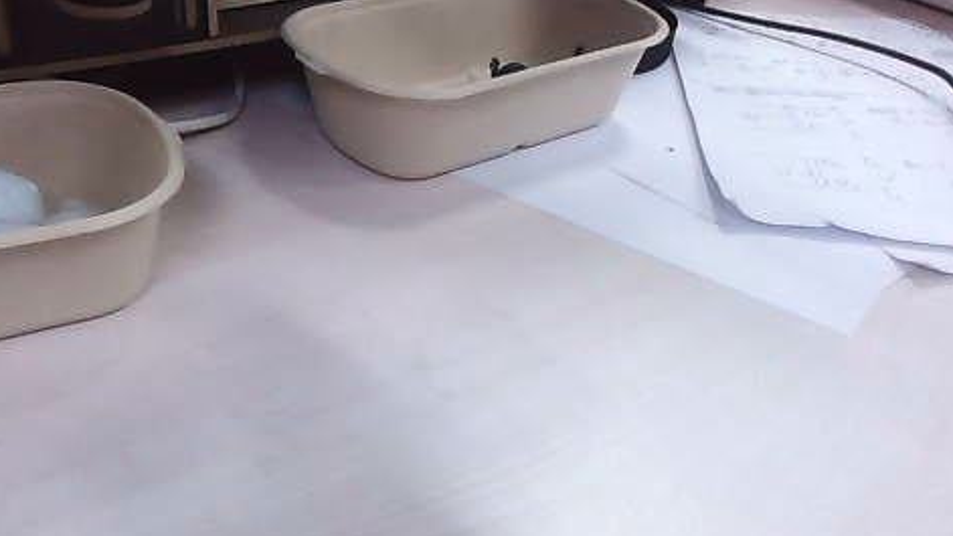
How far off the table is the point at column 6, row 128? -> It's 3.6 centimeters up.
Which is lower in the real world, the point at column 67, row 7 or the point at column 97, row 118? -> It's the point at column 97, row 118.
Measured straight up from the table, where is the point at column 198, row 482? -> Its height is 0.0 centimeters.
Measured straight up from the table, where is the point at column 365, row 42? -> It's 3.1 centimeters up.
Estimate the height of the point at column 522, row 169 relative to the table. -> Its height is 0.0 centimeters.
